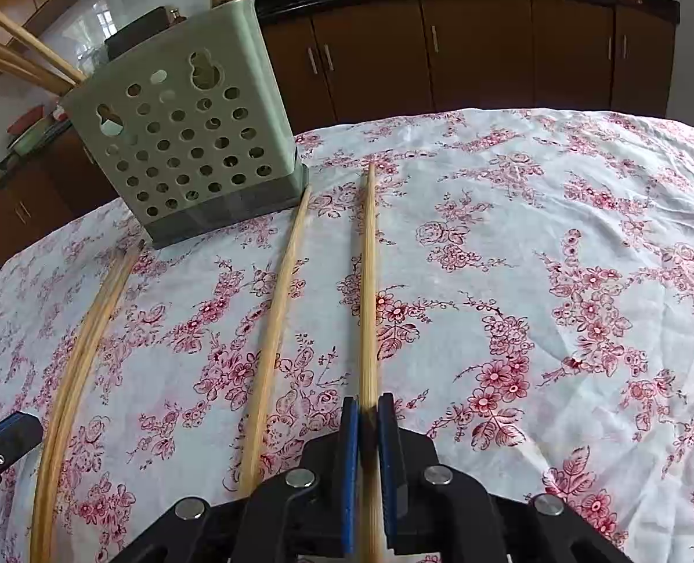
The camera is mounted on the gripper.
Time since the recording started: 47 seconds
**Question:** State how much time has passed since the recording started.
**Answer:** 47 seconds

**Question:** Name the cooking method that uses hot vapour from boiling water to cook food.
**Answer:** Steaming

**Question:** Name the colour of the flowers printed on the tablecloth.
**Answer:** The printed flowers are a pinkish red.

**Question:** How far into the scene is the surface at (462, 74), counting from the camera?
**Answer:** 1.112 meters

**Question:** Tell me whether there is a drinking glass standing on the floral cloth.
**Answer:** No, there is no drinking glass standing on the floral cloth.

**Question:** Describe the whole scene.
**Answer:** A black gripper reaches over a table covered with a floral cloth, with a thin wooden stick between its jaws. More wooden sticks lie on the cloth, and a holder with round holes stands at the upper left with sticks poking out of it. Dark brown cabinets line the background.

**Question:** Which one is less deep in the scene, the surface at (368, 94) or the spot at (369, 265)?
**Answer:** the spot at (369, 265)

